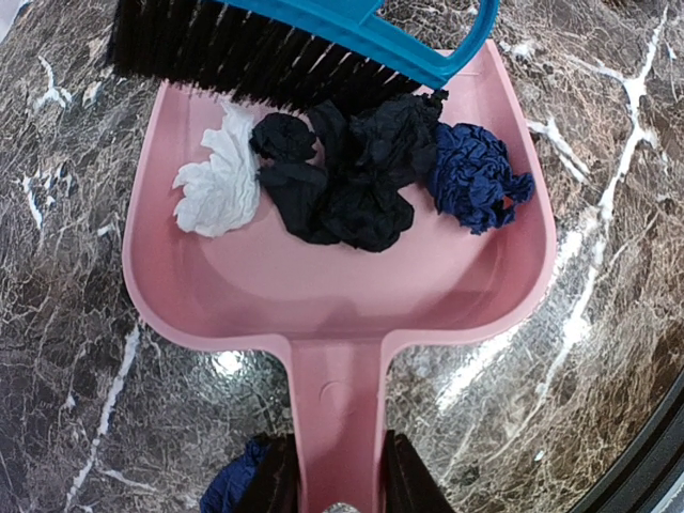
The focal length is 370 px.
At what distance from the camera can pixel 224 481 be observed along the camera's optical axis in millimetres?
134

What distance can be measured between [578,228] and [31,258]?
27.4 cm

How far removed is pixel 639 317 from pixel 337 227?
5.62 inches

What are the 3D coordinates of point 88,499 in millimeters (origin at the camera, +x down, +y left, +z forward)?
(139, 141, 146)

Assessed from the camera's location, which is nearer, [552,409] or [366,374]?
[366,374]

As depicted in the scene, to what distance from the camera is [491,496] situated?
0.416 ft

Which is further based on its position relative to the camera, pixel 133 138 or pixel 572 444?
pixel 133 138

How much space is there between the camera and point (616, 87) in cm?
13.1

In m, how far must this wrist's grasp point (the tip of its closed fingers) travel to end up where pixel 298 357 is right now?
0.030

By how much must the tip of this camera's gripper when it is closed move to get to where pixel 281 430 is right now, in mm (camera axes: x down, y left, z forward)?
(16, 23, 46)

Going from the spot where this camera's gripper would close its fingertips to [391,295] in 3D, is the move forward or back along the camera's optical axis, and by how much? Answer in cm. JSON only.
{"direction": "forward", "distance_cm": 3.5}

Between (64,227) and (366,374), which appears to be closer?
(366,374)

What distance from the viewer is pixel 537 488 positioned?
124 millimetres

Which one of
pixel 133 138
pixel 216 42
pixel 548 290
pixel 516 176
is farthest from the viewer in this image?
pixel 133 138

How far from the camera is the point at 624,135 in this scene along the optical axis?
129mm

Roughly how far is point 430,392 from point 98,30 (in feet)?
0.872

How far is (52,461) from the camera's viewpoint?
0.492 feet

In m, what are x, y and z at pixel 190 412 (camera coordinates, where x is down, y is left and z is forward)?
(0.067, 0.062, 0.143)

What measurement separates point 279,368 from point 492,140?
116 millimetres

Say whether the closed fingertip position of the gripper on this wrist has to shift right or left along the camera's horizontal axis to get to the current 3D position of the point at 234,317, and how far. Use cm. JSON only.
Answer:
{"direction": "left", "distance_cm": 3.8}

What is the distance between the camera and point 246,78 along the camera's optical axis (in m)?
0.096

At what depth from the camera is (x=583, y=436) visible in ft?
0.406

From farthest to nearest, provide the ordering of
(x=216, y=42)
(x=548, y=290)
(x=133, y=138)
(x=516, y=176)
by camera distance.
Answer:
1. (x=133, y=138)
2. (x=548, y=290)
3. (x=516, y=176)
4. (x=216, y=42)

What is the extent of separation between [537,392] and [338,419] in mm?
92

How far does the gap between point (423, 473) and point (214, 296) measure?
9.4 centimetres

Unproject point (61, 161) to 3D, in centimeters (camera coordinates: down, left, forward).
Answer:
(-5.3, 14.9, 15.8)

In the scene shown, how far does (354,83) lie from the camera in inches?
4.27
